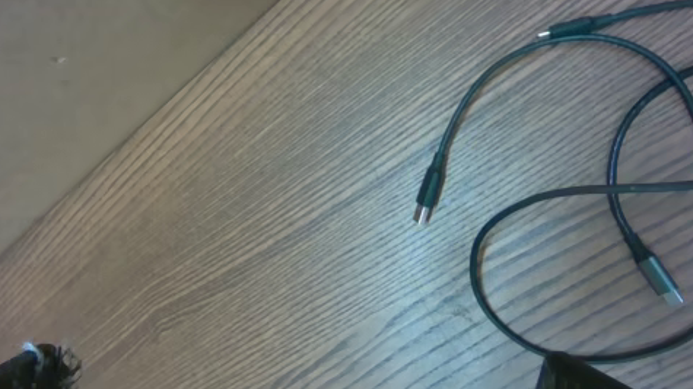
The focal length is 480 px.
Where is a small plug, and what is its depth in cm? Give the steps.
Location: (652, 268)
Edges: (644, 258), (678, 305)
Size in pixels = √((678 - 644)² + (305 - 258)²) = 58 px
Physical size ≈ 3.2 cm
Depth = focal length · physical size / size in pixels = 480 · 3.2 / 58 = 26.5 cm
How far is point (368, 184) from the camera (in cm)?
34.9
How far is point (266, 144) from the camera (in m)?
0.39
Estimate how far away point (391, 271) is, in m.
0.34
